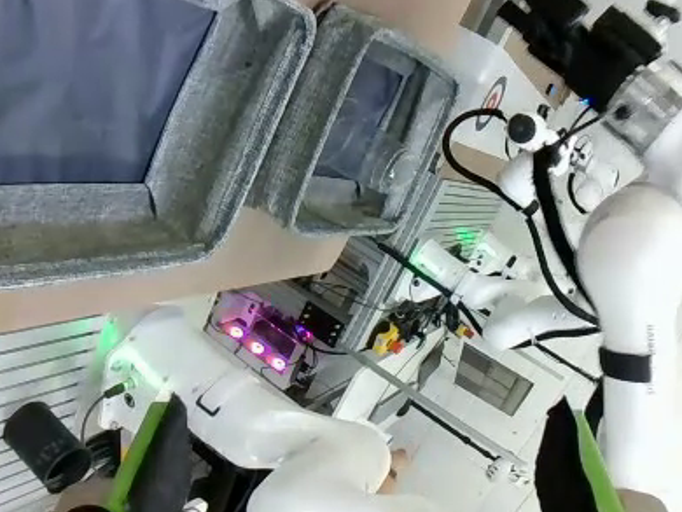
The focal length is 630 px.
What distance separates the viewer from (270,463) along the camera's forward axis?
2.591 ft

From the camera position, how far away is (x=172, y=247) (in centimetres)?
49.8

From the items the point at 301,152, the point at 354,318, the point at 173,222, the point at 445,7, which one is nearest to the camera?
the point at 173,222

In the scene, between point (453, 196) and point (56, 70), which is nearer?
point (56, 70)

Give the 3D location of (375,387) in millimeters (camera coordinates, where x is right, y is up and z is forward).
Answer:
(116, -443, 2121)

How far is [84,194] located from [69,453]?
1.459 feet

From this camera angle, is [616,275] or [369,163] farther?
[369,163]

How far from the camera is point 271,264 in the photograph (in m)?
0.80

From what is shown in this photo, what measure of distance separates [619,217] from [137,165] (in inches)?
15.28

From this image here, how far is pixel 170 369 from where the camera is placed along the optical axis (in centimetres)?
82.7

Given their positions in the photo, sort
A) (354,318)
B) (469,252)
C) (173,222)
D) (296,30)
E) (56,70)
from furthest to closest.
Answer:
(469,252)
(354,318)
(173,222)
(296,30)
(56,70)

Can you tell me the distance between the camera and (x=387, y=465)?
0.82 meters

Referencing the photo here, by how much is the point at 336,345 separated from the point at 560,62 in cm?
147.9

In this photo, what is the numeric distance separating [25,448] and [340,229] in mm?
491

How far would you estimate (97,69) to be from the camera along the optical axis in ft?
1.33

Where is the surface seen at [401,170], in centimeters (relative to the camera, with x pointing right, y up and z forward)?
(7.9, 11.3, 83.0)

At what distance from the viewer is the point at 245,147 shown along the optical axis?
0.50m

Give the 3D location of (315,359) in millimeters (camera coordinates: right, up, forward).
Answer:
(-100, -408, 2501)

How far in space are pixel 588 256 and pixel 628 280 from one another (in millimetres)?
39

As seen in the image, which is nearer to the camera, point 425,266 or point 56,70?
point 56,70

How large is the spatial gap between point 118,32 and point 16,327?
0.25m

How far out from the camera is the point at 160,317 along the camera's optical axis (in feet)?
2.89

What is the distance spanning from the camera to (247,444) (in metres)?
0.79
